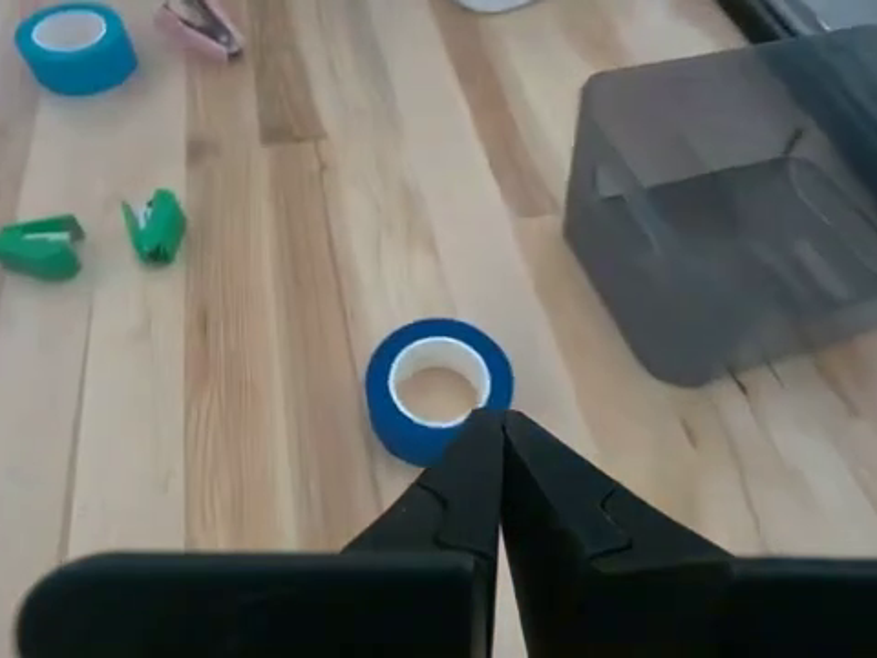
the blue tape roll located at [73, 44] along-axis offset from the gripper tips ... 30.4 centimetres
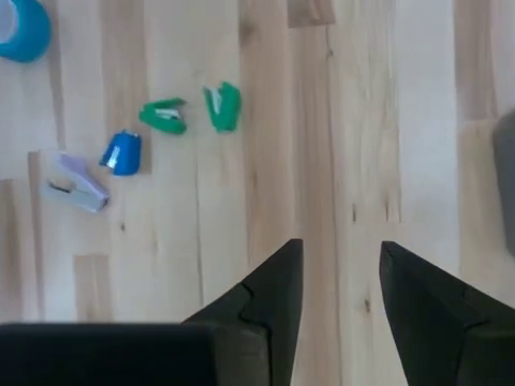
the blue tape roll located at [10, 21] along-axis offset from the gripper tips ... 24.7 centimetres
